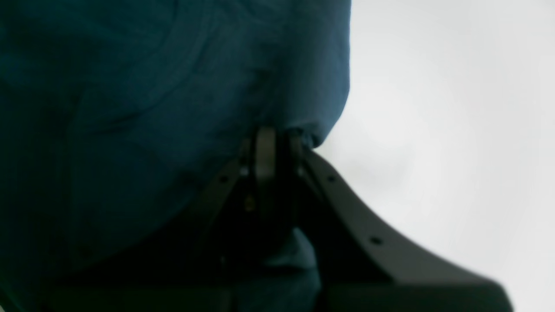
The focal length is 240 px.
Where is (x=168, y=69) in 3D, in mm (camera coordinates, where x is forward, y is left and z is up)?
(136, 63, 50)

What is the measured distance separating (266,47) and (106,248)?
14.3 centimetres

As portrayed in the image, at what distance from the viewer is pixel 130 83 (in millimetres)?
133

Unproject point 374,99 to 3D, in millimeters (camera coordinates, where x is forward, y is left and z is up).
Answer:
(192, -78, 46)

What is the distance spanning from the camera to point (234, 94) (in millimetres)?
140

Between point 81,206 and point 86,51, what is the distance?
0.087m

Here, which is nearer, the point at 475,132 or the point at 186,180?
the point at 186,180

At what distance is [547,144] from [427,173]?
0.403 feet

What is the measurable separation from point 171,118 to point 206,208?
0.085 metres

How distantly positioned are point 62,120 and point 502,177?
31.5 cm

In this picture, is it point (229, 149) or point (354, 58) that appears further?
point (354, 58)

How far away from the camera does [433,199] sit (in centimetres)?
18.4

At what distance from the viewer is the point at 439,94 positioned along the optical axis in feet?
0.657

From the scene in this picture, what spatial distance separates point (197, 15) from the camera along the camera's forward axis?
139 millimetres

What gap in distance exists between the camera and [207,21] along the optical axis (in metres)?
0.140

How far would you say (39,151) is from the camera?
12.7 cm

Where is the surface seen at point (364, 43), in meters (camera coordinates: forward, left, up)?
(0.199, -0.073, 0.094)

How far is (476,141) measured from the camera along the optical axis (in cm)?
19.7

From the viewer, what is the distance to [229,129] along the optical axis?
140 mm

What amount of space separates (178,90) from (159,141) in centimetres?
3.1

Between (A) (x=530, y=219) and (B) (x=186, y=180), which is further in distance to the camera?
(A) (x=530, y=219)
